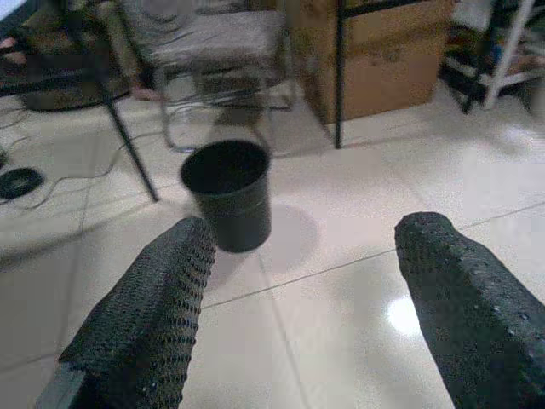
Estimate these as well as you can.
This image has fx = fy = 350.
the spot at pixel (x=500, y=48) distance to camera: 130 cm.
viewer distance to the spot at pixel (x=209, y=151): 100 cm.
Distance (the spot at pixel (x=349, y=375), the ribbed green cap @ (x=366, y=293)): No ribbed green cap visible.
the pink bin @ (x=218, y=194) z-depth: No pink bin visible.
